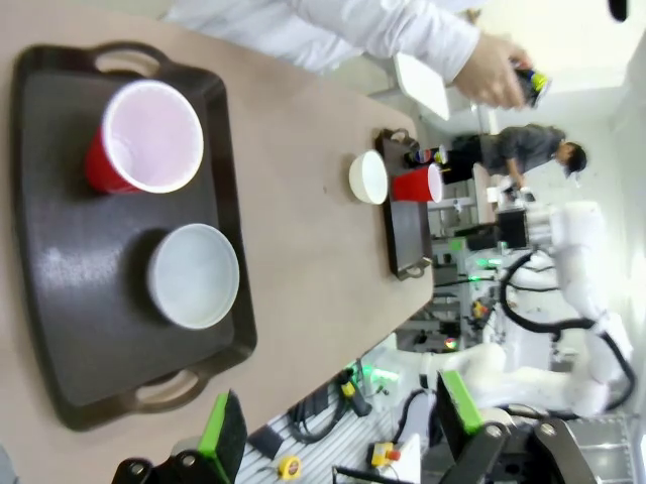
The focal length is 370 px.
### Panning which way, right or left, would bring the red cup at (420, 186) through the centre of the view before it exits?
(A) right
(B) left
A

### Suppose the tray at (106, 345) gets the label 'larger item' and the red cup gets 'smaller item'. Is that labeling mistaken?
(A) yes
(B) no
B

